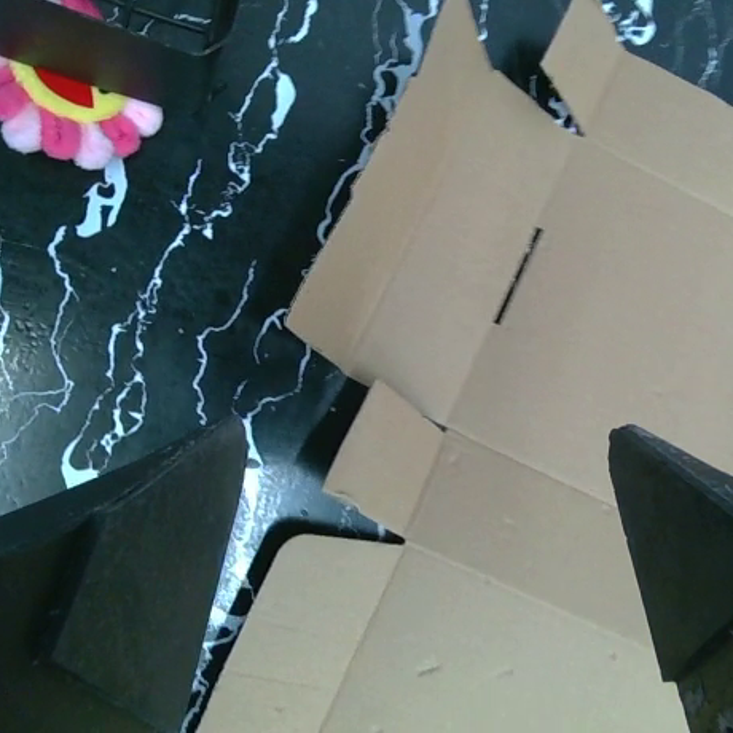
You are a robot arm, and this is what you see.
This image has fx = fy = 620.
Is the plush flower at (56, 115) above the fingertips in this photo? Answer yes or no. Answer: Yes.
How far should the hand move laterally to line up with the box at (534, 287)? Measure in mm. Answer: For the box at (534, 287): 52mm to the right.
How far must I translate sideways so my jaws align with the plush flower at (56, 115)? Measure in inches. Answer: Approximately 5.5in to the left.
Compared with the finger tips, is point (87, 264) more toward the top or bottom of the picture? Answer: Point (87, 264) is nearer the top of the picture than the finger tips.
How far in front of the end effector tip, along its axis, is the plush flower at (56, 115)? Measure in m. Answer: 0.131m ahead.
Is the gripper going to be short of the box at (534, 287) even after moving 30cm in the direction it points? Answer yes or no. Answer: No.
